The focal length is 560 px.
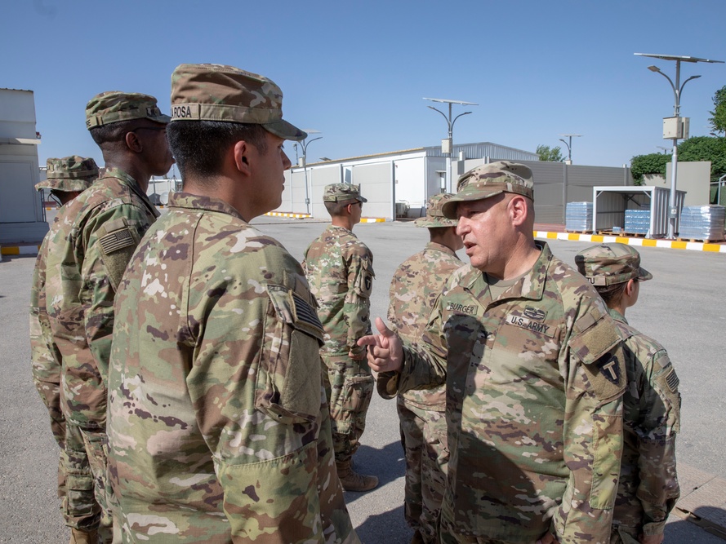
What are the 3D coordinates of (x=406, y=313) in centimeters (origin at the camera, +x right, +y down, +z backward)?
(28, 27, -359)

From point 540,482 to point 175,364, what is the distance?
1.46 metres

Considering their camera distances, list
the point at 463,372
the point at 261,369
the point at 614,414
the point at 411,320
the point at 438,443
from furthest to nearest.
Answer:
the point at 411,320
the point at 438,443
the point at 463,372
the point at 614,414
the point at 261,369

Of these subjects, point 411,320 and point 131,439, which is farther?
point 411,320

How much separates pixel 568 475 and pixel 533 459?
0.15 metres

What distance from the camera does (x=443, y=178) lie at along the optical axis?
34.1 meters

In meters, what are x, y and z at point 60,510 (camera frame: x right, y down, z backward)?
(-1.80, 1.42, -3.40)

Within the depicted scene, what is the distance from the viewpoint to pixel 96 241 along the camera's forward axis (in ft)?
7.92

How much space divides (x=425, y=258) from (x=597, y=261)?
124 centimetres

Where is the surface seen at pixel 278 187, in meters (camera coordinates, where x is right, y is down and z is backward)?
(-0.24, -0.24, -1.61)

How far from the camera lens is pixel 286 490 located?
1.23m

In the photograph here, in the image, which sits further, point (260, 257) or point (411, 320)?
point (411, 320)

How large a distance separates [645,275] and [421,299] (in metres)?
1.28

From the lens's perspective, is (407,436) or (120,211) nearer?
(120,211)

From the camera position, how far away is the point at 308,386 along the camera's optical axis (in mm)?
1279

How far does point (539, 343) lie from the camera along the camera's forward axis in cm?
203

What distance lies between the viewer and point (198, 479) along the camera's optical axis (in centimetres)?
139

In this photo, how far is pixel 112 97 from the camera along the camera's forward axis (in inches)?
107

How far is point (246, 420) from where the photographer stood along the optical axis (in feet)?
4.03

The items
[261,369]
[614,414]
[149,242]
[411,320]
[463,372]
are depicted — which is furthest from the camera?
[411,320]

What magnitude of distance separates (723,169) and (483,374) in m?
40.0

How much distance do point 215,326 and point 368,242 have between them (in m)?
17.5

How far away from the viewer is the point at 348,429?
3.78 meters
